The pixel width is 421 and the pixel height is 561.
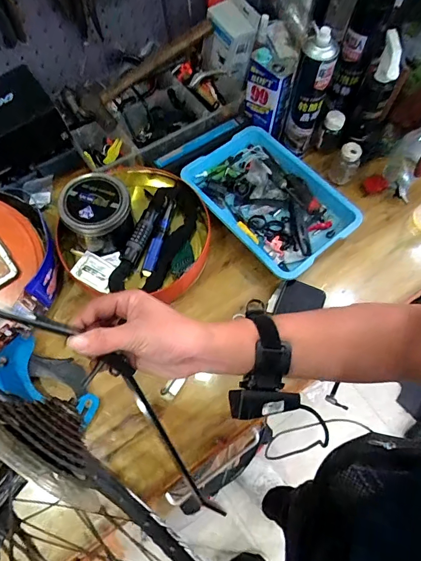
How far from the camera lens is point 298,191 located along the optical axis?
79.0 cm

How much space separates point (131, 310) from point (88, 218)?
14.08 inches

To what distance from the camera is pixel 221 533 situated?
4.040 ft

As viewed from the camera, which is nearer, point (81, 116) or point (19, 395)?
point (19, 395)

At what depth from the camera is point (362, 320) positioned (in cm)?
40.1

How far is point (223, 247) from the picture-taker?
75.7cm

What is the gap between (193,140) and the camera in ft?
2.700

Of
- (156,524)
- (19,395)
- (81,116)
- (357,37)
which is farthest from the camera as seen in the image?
(81,116)

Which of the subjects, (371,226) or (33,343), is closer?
(33,343)

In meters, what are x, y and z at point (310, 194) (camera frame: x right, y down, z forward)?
(0.206, -0.179, 0.791)

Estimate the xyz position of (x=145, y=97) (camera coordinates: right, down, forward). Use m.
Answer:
(-0.142, -0.398, 0.833)

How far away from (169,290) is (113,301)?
0.310m

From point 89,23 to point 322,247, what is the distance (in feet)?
2.040

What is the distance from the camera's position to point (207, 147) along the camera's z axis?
0.839 m

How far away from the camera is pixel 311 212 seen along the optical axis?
78.8 centimetres

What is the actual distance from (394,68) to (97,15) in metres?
0.583

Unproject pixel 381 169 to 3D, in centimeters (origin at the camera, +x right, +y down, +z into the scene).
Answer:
(38.6, -25.1, 86.3)

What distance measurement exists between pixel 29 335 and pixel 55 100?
1.671 ft

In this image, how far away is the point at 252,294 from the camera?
74.2 cm

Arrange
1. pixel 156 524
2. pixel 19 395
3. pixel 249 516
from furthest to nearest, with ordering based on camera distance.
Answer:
pixel 249 516 → pixel 19 395 → pixel 156 524

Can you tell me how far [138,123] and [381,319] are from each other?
665 millimetres

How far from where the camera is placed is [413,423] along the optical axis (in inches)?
52.76
